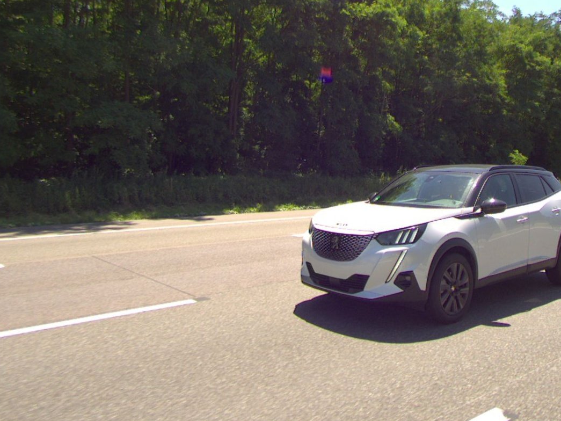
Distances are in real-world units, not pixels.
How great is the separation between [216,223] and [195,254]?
507cm

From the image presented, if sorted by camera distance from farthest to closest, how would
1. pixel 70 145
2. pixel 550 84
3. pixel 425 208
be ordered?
pixel 550 84 → pixel 70 145 → pixel 425 208

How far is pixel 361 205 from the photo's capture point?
20.9 ft

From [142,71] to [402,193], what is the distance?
1633cm

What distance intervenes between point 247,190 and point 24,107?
9.44 meters

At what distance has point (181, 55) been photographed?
2027cm

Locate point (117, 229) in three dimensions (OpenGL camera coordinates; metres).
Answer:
(-3.94, -0.42, -13.29)

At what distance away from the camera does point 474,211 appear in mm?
5581

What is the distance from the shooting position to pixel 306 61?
24267 millimetres

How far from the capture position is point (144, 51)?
23.9 m

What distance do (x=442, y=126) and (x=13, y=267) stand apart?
30753mm

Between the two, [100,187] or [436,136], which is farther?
[436,136]

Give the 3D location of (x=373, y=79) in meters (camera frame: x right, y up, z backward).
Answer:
(5.39, 7.25, -29.92)

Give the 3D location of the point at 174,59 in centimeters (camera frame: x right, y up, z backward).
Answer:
(-402, 554, -2024)

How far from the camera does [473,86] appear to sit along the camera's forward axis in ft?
112

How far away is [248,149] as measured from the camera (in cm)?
2798

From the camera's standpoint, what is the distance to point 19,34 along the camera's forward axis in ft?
53.9

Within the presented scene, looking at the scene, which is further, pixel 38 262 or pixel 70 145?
pixel 70 145

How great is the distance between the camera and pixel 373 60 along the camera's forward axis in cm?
2677

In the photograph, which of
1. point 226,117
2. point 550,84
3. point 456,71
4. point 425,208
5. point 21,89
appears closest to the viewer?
point 425,208

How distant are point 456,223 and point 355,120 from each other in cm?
2944

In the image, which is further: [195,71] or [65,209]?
[195,71]

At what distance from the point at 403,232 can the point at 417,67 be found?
30.4 metres
